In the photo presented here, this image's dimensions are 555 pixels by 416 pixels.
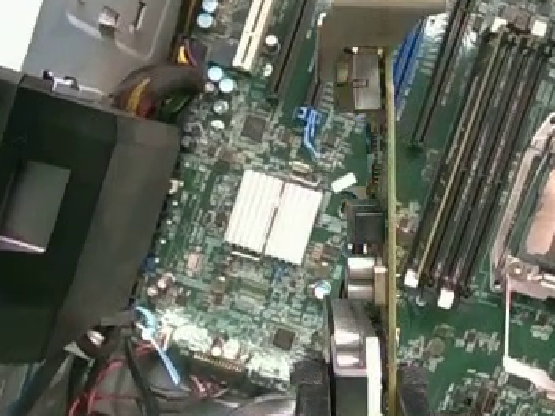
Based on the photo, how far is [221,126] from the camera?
0.339 metres

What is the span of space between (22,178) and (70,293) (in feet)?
0.163

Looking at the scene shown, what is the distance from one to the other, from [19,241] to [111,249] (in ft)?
0.165

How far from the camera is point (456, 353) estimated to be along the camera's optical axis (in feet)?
1.113

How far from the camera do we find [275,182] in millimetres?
333

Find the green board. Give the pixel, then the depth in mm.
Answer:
[271, 126], 338 mm

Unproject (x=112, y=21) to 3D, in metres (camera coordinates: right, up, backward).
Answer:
(-0.067, 0.076, -0.256)

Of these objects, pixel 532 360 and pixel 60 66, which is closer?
pixel 60 66

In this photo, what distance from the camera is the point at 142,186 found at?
0.915 ft

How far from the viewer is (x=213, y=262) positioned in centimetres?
34.6

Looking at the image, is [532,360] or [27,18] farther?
[532,360]

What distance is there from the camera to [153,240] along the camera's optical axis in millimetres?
347

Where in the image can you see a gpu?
(380, 200)

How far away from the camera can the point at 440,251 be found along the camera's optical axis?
1.093 feet

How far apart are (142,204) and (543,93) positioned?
0.709 ft

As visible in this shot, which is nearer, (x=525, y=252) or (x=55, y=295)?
(x=55, y=295)

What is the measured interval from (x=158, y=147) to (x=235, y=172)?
64mm

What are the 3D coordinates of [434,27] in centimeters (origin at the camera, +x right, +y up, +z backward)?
(8.5, 9.7, -32.6)

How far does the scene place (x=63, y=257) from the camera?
23.0 centimetres
